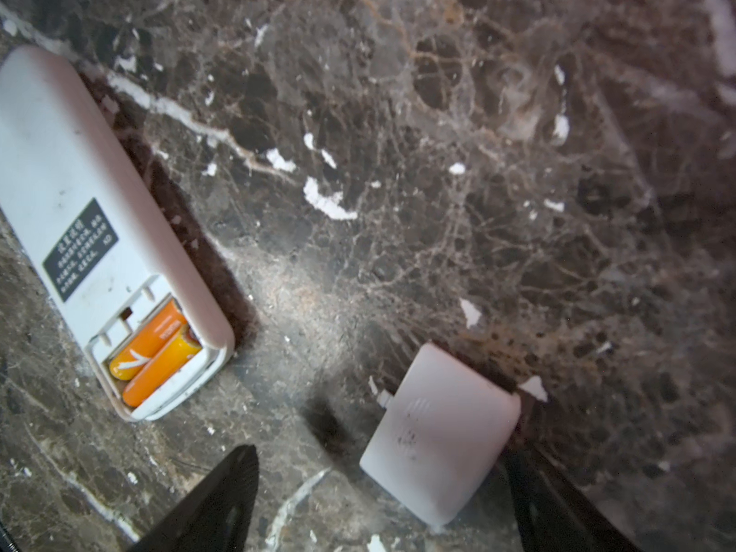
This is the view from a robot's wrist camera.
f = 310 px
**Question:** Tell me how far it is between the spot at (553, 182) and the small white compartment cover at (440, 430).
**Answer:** 3.0 inches.

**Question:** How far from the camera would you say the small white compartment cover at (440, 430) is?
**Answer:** 3.7 inches.

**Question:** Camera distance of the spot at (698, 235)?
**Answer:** 3.0 inches.

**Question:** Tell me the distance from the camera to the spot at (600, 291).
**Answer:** 3.3 inches.

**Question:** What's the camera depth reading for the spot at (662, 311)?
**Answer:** 3.1 inches.

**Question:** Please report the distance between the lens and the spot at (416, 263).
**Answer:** 3.9 inches.

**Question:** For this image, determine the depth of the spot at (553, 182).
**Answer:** 3.4 inches.

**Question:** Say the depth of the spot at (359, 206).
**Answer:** 4.1 inches.

